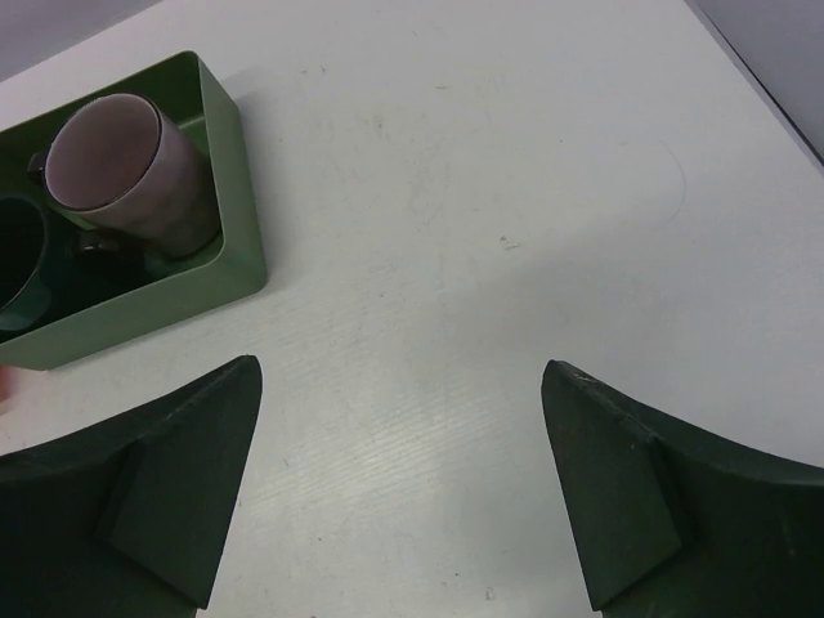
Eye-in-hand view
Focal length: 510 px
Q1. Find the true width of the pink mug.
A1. Around 7.9 centimetres

